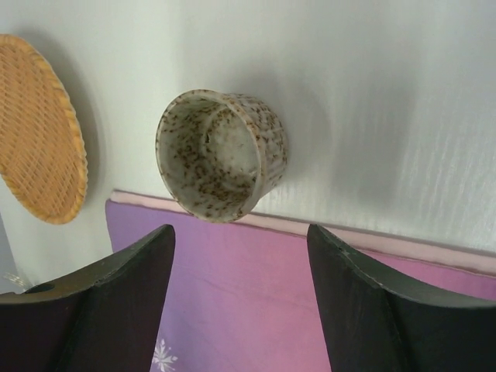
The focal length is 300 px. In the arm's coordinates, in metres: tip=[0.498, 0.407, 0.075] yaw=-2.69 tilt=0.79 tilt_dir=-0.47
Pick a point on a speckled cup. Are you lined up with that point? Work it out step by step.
Speckled cup: pixel (221, 143)
Spot straight below the gripper: (278, 205)
Gap right in the image ≈ -0.038 m
Gap up in the image ≈ 0.035 m
Image right, in the arm's axes = (cos(yaw), sin(yaw)) = (cos(-2.69), sin(-2.69)) = (-0.900, -0.436)
Image up, in the arm's axes = (-sin(yaw), cos(yaw)) = (0.436, -0.900)
Move = gap right · image right + gap up · image up = -0.038 · (-0.900, -0.436) + 0.035 · (0.436, -0.900) = (0.049, -0.015) m
Target = tip + move = (0.498, 0.407) + (0.049, -0.015) = (0.547, 0.392) m
Length of the move = √(0.049² + (-0.015)²) = 0.051 m
Lined up (within 0.02 m)? 0.051 ≥ 0.02, so no
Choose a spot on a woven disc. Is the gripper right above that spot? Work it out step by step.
Woven disc: pixel (43, 170)
Spot straight below the gripper: (278, 205)
Gap right in the image ≈ -0.256 m
Gap up in the image ≈ -0.006 m, after correcting for the viewing angle (in raw pixels, the point is above the landing spot)
Image right, in the arm's axes = (cos(yaw), sin(yaw)) = (cos(-2.69), sin(-2.69)) = (-0.900, -0.436)
Image up, in the arm's axes = (-sin(yaw), cos(yaw)) = (0.436, -0.900)
Move = gap right · image right + gap up · image up = -0.256 · (-0.900, -0.436) + (-0.006) · (0.436, -0.900) = (0.228, 0.117) m
Target = tip + move = (0.498, 0.407) + (0.228, 0.117) = (0.726, 0.524) m
Length of the move = √(0.228² + 0.117²) = 0.256 m
Lined up (within 0.02 m)? 0.256 ≥ 0.02, so no
